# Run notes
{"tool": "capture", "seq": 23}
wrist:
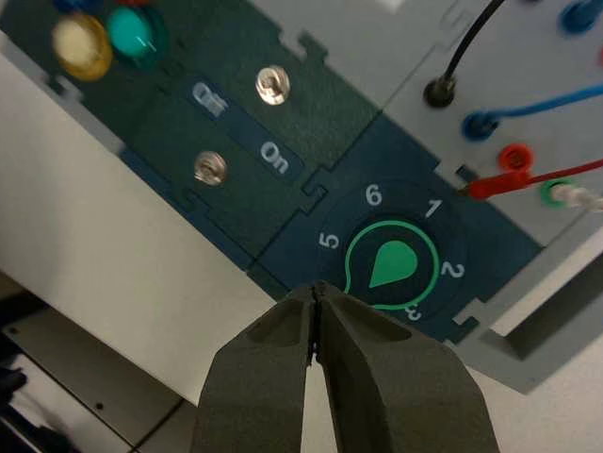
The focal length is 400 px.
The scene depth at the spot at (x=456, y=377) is 7.5cm.
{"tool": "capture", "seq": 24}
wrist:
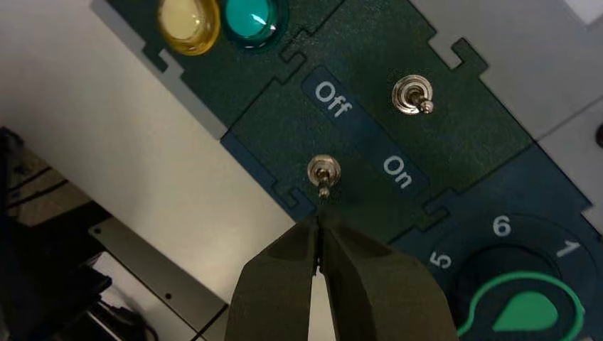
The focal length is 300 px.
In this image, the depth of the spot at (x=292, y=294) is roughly 7.1cm.
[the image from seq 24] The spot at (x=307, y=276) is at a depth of 7.8cm.
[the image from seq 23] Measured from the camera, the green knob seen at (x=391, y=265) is 18.4cm away.
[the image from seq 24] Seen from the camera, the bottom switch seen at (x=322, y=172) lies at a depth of 14.9cm.
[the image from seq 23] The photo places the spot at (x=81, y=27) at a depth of 20.4cm.
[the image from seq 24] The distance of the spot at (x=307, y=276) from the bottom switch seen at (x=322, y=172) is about 7.6cm.
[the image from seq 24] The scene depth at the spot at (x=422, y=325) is 7.0cm.
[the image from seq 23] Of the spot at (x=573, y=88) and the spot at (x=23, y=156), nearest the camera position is the spot at (x=573, y=88).
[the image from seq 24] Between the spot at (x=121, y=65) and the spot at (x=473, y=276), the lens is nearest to the spot at (x=473, y=276).
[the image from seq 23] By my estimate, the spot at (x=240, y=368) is 7.7cm from the camera.
